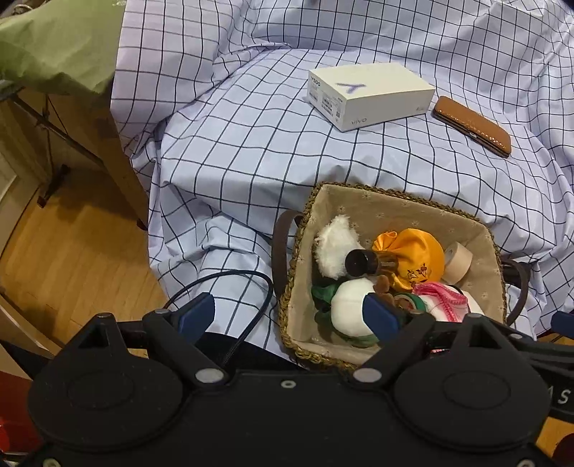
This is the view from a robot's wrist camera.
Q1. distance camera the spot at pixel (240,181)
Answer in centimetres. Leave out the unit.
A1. 29.4

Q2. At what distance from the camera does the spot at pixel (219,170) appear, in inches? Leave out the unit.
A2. 11.8

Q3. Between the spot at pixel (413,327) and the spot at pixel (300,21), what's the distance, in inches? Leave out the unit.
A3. 22.8

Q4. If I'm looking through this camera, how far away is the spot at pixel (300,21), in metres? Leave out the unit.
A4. 0.423

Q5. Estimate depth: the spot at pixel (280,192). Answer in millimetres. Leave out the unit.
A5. 296

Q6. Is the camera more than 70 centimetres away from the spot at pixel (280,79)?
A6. nope

